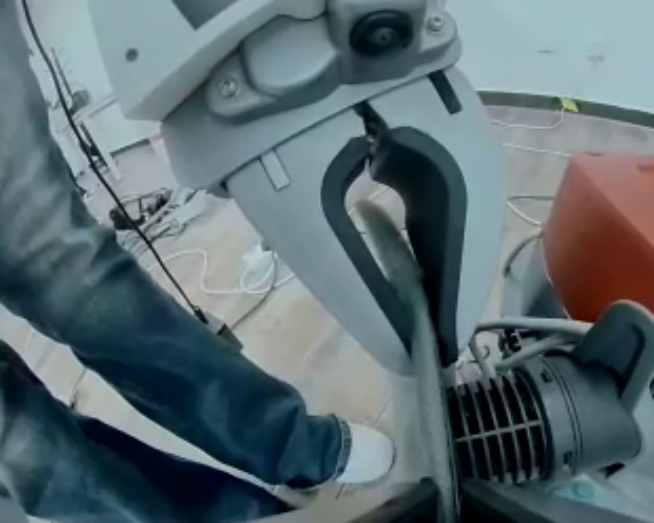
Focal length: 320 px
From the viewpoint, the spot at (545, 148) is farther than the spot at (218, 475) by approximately 70.7 cm.
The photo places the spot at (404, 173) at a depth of 13.4 cm.
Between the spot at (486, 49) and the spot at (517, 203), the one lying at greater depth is the spot at (486, 49).
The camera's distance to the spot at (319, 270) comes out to 11.7 cm.
